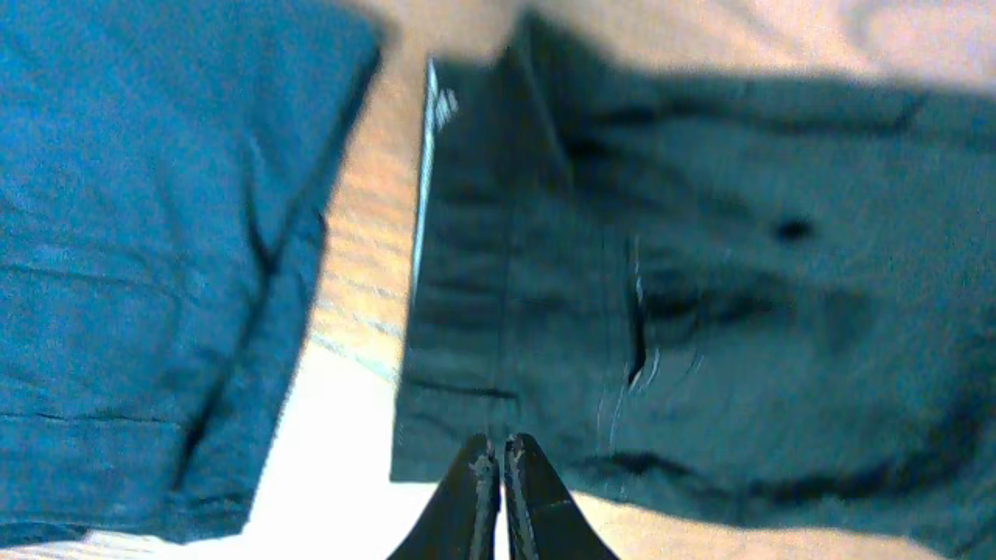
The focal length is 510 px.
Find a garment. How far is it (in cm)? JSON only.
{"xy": [704, 304], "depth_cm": 26.1}
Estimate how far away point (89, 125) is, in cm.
17.0
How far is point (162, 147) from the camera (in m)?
0.178
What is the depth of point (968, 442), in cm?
28.0
